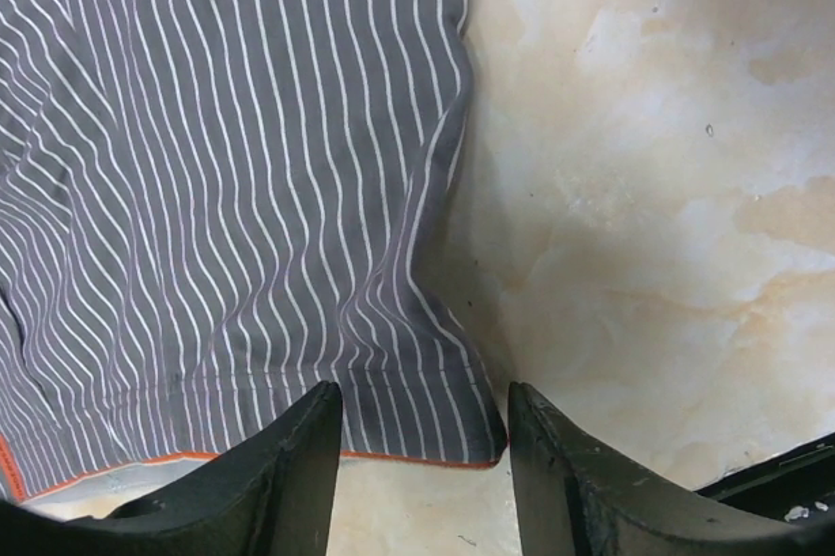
The lateral shift required before the jaws line up with the cloth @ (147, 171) is 8.7cm left.
Centering the tool tip on the orange label calls for a sideways translation of 18.4cm left.
